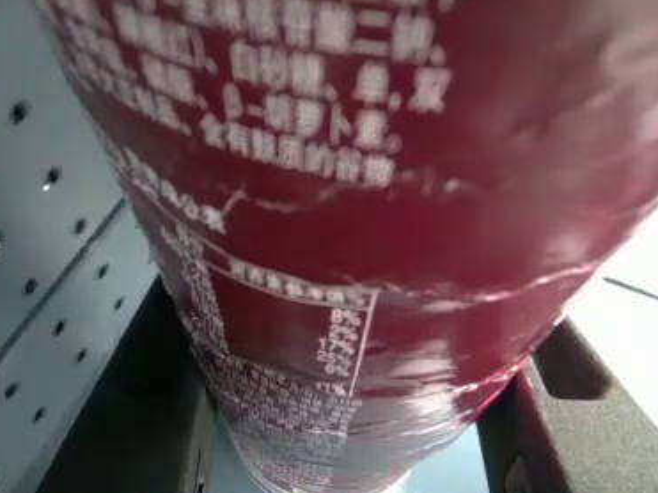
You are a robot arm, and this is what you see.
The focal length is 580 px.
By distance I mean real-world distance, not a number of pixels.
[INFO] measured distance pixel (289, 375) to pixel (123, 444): 1.1 inches
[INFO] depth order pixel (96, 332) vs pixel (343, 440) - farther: pixel (96, 332)
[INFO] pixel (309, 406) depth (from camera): 2.8 inches
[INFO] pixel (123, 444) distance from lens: 2.9 inches
